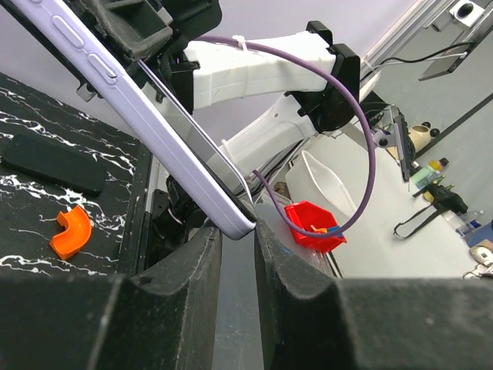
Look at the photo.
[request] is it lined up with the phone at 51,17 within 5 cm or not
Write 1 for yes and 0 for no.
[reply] 0
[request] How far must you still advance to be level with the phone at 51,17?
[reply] 2.1 cm in the pointing direction.
